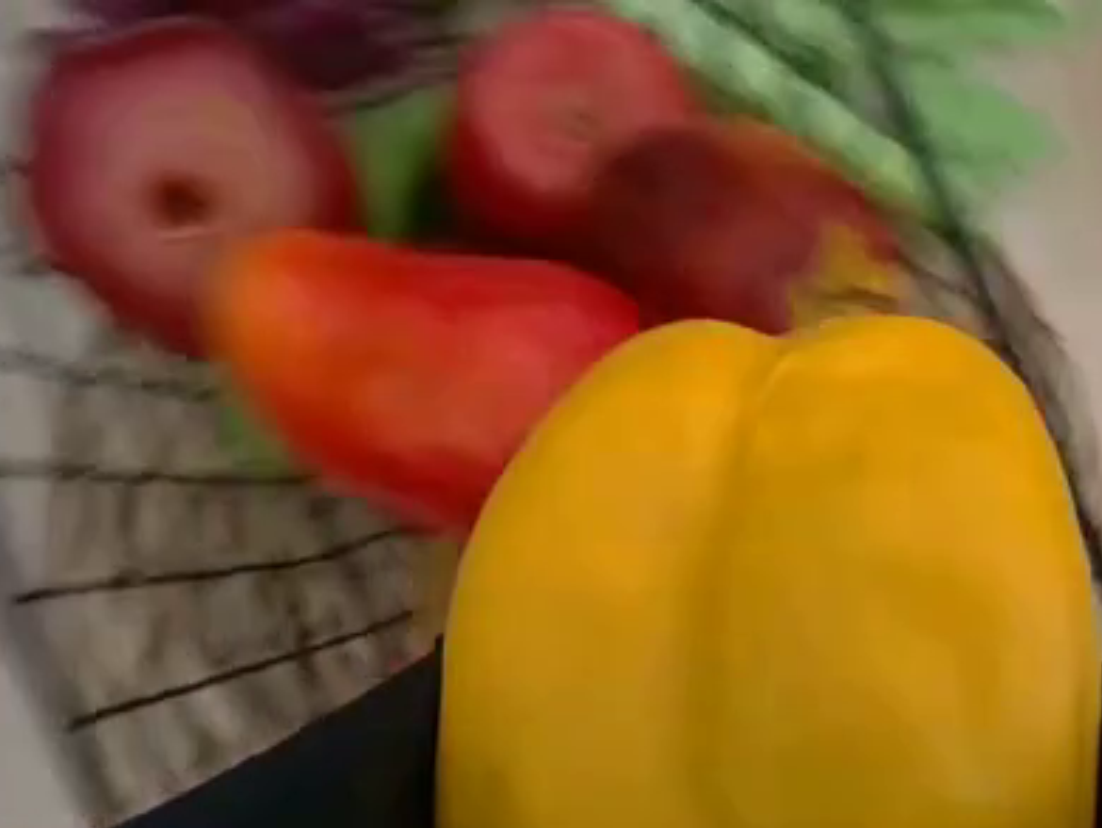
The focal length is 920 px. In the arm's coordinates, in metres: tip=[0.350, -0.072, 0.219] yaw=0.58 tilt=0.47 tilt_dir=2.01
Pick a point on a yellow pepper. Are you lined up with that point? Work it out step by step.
Yellow pepper: at (769, 724)
Going straight down, the gripper lands at: (767, 669)
Error right in the image ~ -0.005 m
Error up in the image ~ -0.003 m
Image right, in the arm's axes = (cos(yaw), sin(yaw)) = (cos(0.58), sin(0.58)) = (0.836, 0.548)
Image up, in the arm's axes = (-sin(yaw), cos(yaw)) = (-0.548, 0.836)
Move = error right * image right + error up * image up = -0.005 * (0.836, 0.548) + (-0.003) * (-0.548, 0.836) = (-0.003, -0.005) m
New position = tip + move = (0.350, -0.072) + (-0.003, -0.005) = (0.347, -0.077) m
Length of the move = sqrt((-0.003)**2 + (-0.005)**2) = 0.006 m
Lined up (within 0.02 m)? 0.006 < 0.02, so yes
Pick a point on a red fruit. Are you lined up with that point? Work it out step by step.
Red fruit: at (185, 145)
Going straight down, the gripper lands at: (767, 669)
Error right in the image ~ -0.114 m
Error up in the image ~ 0.108 m
Image right, in the arm's axes = (cos(yaw), sin(yaw)) = (cos(0.58), sin(0.58)) = (0.836, 0.548)
Image up, in the arm's axes = (-sin(yaw), cos(yaw)) = (-0.548, 0.836)
Move = error right * image right + error up * image up = -0.114 * (0.836, 0.548) + 0.108 * (-0.548, 0.836) = (-0.154, 0.028) m
New position = tip + move = (0.350, -0.072) + (-0.154, 0.028) = (0.196, -0.044) m
Length of the move = sqrt((-0.154)**2 + 0.028**2) = 0.157 m
Lined up (within 0.02 m)? 0.157 >= 0.02, so no
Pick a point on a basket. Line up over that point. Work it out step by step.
Basket: at (210, 594)
Going straight down, the gripper lands at: (767, 669)
Error right in the image ~ -0.155 m
Error up in the image ~ 0.012 m
Image right, in the arm's axes = (cos(yaw), sin(yaw)) = (cos(0.58), sin(0.58)) = (0.836, 0.548)
Image up, in the arm's axes = (-sin(yaw), cos(yaw)) = (-0.548, 0.836)
Move = error right * image right + error up * image up = -0.155 * (0.836, 0.548) + 0.012 * (-0.548, 0.836) = (-0.136, -0.075) m
New position = tip + move = (0.350, -0.072) + (-0.136, -0.075) = (0.214, -0.147) m
Length of the move = sqrt((-0.136)**2 + (-0.075)**2) = 0.155 m
Lined up already (within 0.02 m)? 0.155 >= 0.02, so no
